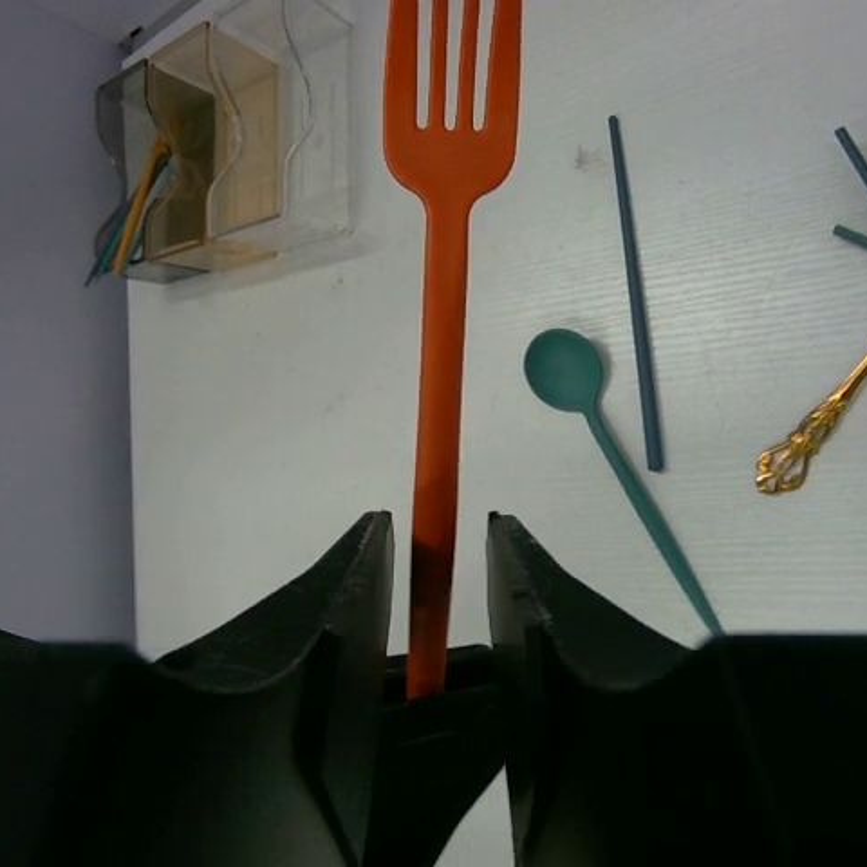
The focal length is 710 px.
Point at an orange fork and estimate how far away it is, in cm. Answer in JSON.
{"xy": [448, 217], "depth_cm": 12.1}
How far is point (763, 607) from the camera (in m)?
0.321
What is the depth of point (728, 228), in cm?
33.4
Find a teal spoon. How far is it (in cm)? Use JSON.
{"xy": [571, 372], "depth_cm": 37.2}
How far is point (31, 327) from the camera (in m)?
0.637
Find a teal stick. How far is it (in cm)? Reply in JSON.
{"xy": [634, 289], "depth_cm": 36.0}
